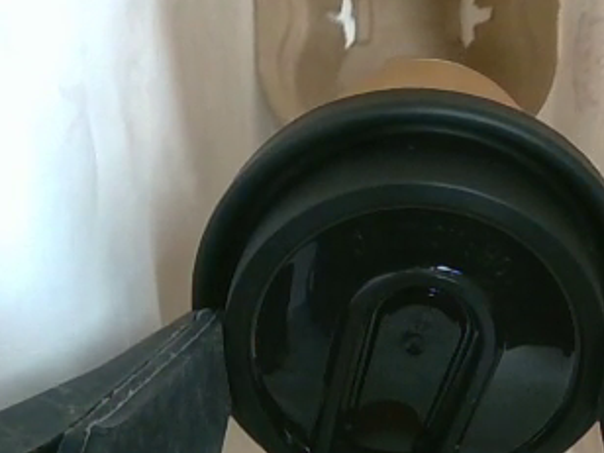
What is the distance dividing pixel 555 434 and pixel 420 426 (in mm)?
25

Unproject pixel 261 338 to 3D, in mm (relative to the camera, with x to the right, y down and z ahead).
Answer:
(-7, 20, 141)

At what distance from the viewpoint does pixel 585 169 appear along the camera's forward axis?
0.131m

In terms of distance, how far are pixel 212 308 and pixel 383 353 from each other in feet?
0.107

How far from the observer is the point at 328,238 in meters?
0.131

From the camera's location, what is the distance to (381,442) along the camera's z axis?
14.6 centimetres

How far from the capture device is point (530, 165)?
13.1 centimetres

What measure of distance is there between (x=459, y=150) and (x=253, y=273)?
1.60 inches

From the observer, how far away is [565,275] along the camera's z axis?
4.87 inches

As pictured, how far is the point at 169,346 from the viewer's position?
121 mm

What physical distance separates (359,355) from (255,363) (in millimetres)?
19

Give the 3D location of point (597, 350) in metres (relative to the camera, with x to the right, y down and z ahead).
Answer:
(0.051, 0.022, 0.129)

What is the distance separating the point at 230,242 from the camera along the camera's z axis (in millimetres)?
140

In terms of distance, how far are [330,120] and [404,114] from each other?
0.51 inches

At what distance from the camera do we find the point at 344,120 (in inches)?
5.24

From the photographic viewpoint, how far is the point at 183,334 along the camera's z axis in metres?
0.127

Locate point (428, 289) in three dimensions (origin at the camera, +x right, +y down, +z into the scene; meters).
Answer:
(0.022, 0.011, 0.132)
